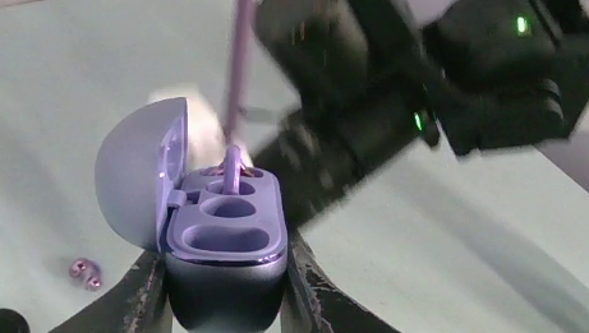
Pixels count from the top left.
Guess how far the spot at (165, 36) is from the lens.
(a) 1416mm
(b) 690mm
b
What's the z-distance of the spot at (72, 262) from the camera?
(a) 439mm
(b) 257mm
a
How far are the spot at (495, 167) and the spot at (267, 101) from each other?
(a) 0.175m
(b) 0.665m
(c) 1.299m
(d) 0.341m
d
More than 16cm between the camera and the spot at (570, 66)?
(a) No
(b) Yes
b
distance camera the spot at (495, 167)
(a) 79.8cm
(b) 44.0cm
a
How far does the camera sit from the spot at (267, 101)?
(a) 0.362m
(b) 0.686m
b
